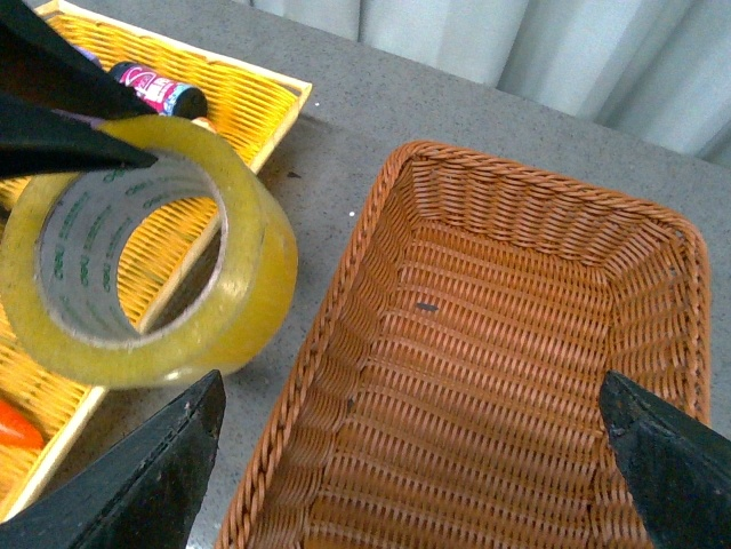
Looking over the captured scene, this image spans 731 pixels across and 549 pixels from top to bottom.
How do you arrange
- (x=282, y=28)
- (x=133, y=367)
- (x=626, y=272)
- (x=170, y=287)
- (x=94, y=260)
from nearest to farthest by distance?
(x=133, y=367), (x=94, y=260), (x=170, y=287), (x=626, y=272), (x=282, y=28)

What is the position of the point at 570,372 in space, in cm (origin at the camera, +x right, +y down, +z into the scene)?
(15.0, 6.8, 33.4)

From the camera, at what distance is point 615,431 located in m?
0.095

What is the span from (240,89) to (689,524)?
43.6 cm

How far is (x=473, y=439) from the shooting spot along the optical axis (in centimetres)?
30.6

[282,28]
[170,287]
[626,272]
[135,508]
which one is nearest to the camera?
[135,508]

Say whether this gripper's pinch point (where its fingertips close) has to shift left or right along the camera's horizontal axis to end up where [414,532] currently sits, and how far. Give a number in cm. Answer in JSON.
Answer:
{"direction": "right", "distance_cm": 2.1}

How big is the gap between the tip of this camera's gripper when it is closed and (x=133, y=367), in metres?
0.113

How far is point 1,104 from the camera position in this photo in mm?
140

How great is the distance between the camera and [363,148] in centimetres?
45.2

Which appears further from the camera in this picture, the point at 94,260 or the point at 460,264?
the point at 460,264

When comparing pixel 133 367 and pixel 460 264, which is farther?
pixel 460 264

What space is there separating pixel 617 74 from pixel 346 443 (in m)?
0.446

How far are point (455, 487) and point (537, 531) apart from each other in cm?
5.6

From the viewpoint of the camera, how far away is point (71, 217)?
0.192 metres

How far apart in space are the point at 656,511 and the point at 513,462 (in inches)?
9.22

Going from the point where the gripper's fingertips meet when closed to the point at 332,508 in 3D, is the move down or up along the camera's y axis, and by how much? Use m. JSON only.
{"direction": "down", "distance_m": 0.118}

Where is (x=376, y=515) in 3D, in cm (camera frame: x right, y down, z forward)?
(0.6, 14.5, 27.9)

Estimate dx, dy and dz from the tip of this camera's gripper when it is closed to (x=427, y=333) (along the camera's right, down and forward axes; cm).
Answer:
(3.8, 1.7, 24.0)

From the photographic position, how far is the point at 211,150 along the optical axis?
0.596 feet

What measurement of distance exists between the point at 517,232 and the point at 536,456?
0.178 m

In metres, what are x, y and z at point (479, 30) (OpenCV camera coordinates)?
(0.117, -0.259, 0.469)

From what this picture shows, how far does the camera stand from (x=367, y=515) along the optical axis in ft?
0.914

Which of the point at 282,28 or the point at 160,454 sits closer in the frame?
the point at 160,454

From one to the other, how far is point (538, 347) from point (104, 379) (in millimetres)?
287

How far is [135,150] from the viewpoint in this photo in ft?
0.584

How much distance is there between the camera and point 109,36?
43.2cm
